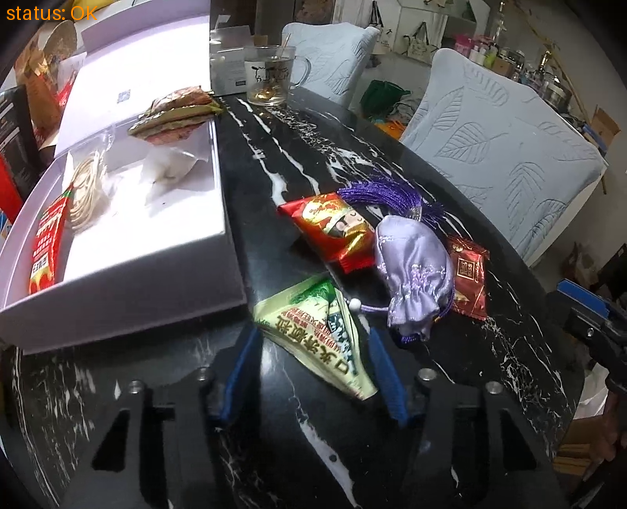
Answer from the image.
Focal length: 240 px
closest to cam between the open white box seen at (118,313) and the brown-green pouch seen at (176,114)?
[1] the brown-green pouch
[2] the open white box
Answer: [2] the open white box
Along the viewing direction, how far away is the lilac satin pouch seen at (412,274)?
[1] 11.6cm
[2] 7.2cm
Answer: [1] 11.6cm
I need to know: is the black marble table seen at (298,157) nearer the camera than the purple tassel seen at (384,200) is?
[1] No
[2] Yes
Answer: [1] No
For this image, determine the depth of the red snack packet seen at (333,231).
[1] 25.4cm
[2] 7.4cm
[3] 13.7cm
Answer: [3] 13.7cm
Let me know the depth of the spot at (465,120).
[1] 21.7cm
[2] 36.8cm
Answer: [2] 36.8cm
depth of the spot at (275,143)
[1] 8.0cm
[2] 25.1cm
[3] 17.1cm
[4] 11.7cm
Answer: [2] 25.1cm
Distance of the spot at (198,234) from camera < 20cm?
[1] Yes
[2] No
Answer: [1] Yes
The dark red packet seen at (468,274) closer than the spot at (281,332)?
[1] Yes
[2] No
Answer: [2] No
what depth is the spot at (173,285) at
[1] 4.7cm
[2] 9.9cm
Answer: [2] 9.9cm
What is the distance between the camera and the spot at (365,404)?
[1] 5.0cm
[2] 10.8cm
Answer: [2] 10.8cm
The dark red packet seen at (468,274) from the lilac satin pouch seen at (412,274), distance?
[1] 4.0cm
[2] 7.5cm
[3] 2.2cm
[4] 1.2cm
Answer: [2] 7.5cm
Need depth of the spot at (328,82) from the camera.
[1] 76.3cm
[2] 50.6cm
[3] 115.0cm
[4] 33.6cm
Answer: [2] 50.6cm
